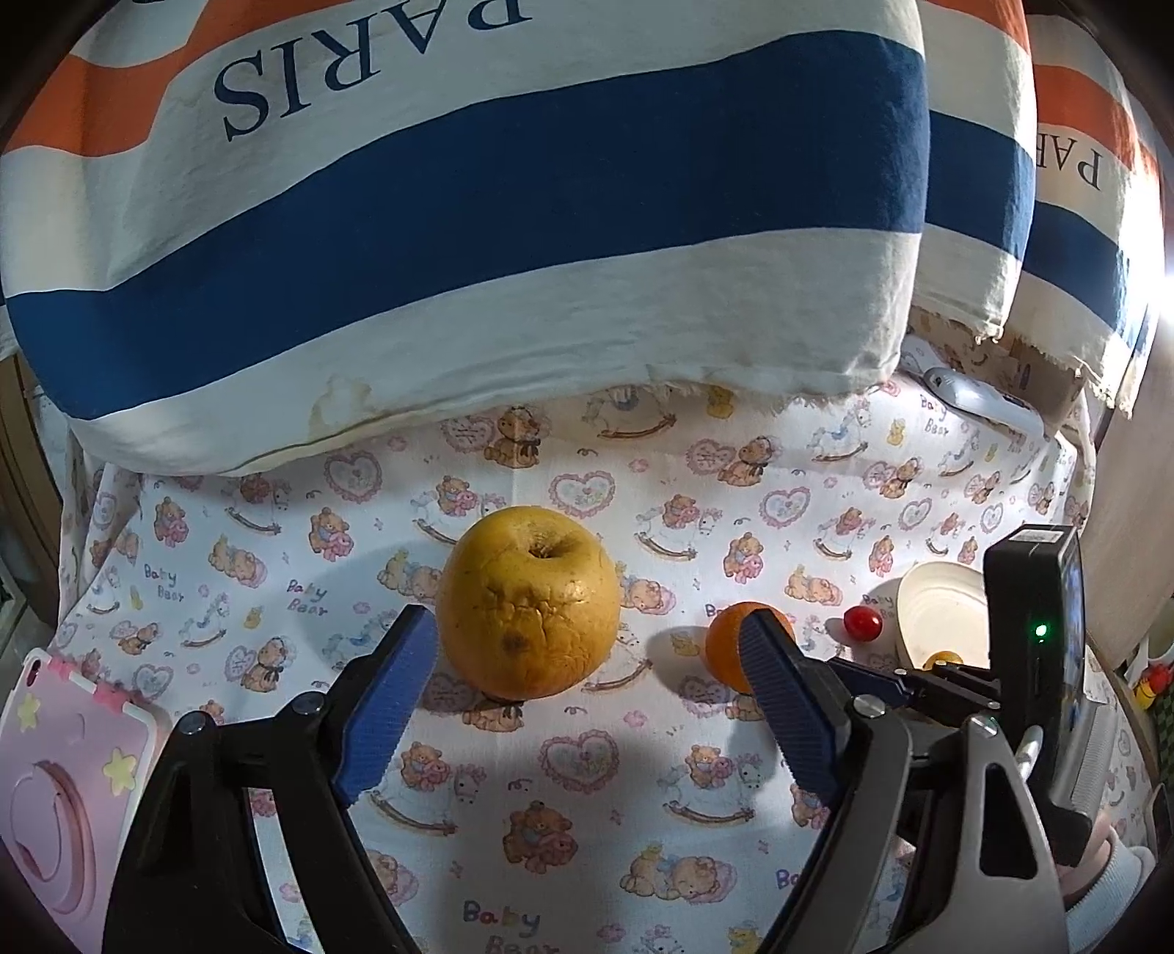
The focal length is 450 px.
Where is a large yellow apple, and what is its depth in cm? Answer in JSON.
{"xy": [527, 597], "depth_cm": 17.1}
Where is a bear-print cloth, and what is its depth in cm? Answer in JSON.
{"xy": [633, 809], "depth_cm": 16.2}
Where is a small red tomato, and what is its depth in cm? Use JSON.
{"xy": [862, 621], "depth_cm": 24.3}
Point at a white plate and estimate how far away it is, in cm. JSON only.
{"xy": [939, 597], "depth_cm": 27.2}
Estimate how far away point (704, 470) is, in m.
0.252
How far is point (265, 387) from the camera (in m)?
0.140
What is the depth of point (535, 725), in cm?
19.4
